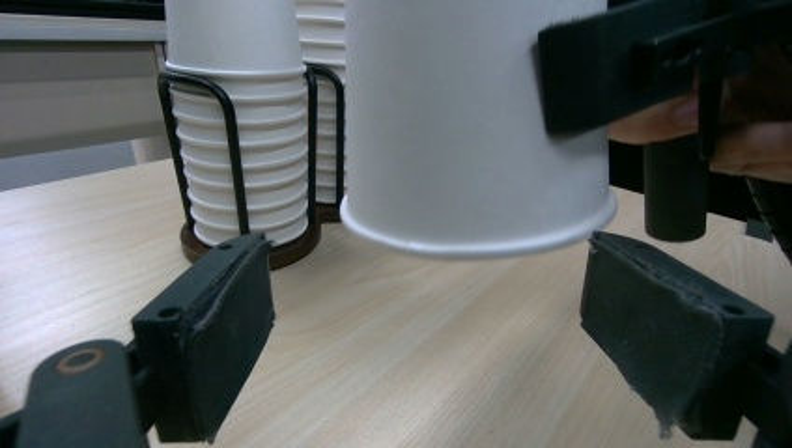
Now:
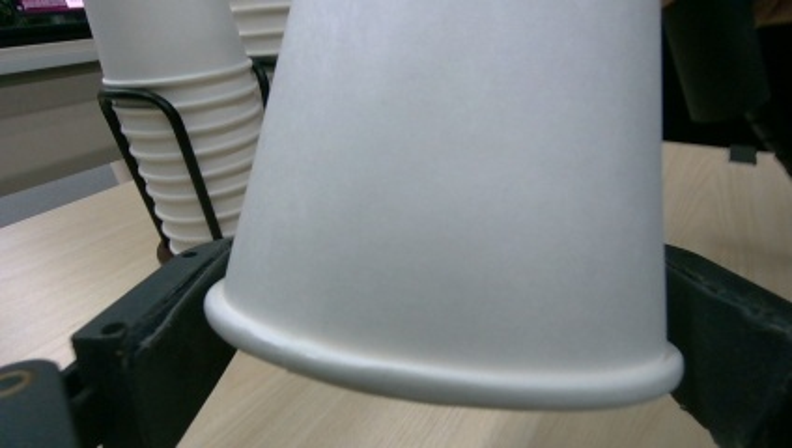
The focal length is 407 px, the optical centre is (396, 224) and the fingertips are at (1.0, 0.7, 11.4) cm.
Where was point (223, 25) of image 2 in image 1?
[287, 30]
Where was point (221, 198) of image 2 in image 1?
[255, 191]
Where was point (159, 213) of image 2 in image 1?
[191, 196]
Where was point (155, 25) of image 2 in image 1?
[227, 20]
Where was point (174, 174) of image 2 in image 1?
[215, 161]
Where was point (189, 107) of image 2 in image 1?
[242, 101]
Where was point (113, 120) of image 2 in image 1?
[166, 101]
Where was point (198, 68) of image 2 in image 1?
[257, 66]
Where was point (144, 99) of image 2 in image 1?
[203, 87]
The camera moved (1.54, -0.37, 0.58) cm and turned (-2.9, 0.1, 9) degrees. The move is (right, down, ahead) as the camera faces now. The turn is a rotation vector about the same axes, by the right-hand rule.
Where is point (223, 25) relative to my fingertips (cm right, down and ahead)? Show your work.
Same point in image 1: (287, 30)
Lens distortion: small
Corrected for the turn = (287, 30) rotated by (2.9, -0.1, -9) degrees = (252, 24)
Disparity in x = 252 − 223 = 29 px
Pixels from centre = 252 − 396 = -144 px
Depth = (focal length × move right − pixels from centre × move ahead) ÷ disparity = (407 × 1.54 − (-144) × 0.58) ÷ 29 = (626.78 − (-83.52)) ÷ 29 = 710.3 ÷ 29 = 24.5 cm
Right of the camera = (x − centre x) × depth ÷ focal length = (223 − 396) × 24.5 ÷ 407 = -10.4 cm
Down from the camera = (y − centre y) × depth ÷ focal length = (25 − 224) × 24.5 ÷ 407 = -12.0 cm
Offset = (right, down, depth) − fingertips = (-10.4, -12.0, 24.5) − (1.0, 0.7, 11.4) = (-11.4, -12.7, 13.1) cm
Would closing now pinch that exact spot? no
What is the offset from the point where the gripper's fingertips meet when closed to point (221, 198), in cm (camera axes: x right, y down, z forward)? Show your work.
Same point in image 1: (255, 191)
Lens distortion: small
Corrected for the turn = (255, 191) rotated by (2.9, -0.1, -9) degrees = (249, 193)
Disparity in x = 249 − 221 = 28 px
Pixels from centre = 249 − 396 = -147 px
Depth = (focal length × move right − pixels from centre × move ahead) ÷ disparity = (407 × 1.54 − (-147) × 0.58) ÷ 28 = (626.78 − (-85.26)) ÷ 28 = 712.04 ÷ 28 = 25.4 cm
Right of the camera = (x − centre x) × depth ÷ focal length = (221 − 396) × 25.4 ÷ 407 = -10.9 cm
Down from the camera = (y − centre y) × depth ÷ focal length = (198 − 224) × 25.4 ÷ 407 = -1.6 cm
Offset = (right, down, depth) − fingertips = (-10.9, -1.6, 25.4) − (1.0, 0.7, 11.4) = (-11.9, -2.3, 14.0) cm
Would closing now pinch that exact spot? no
